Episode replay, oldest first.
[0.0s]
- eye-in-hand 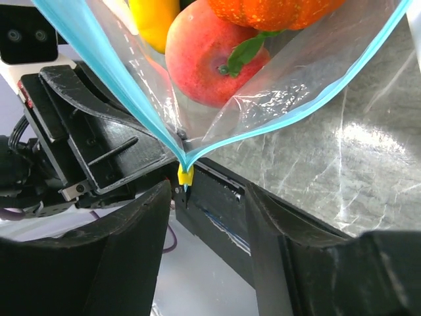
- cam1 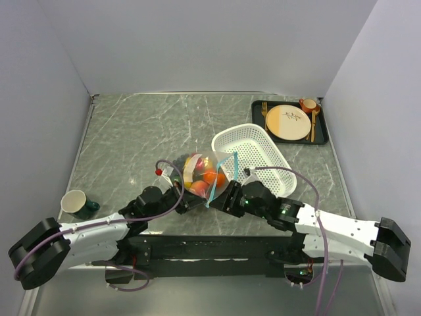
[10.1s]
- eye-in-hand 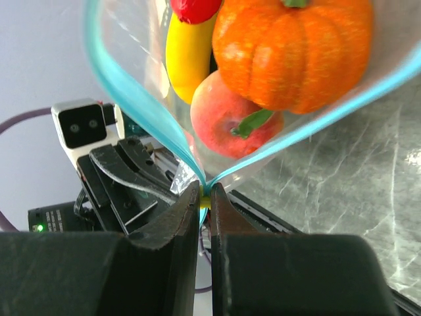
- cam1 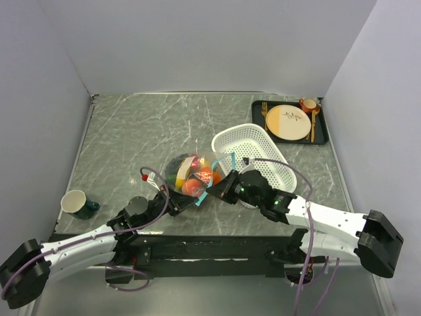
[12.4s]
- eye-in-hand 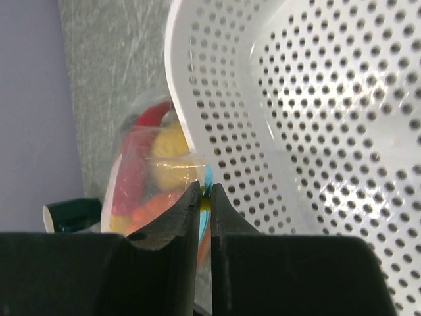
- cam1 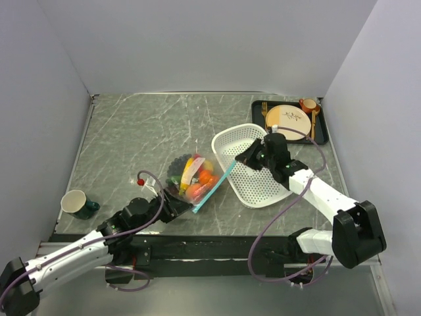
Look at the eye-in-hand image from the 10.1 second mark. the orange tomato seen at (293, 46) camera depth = 126mm
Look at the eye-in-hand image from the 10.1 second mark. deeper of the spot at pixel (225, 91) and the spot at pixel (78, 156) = The spot at pixel (78, 156)
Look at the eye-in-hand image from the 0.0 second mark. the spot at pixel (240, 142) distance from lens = 308mm
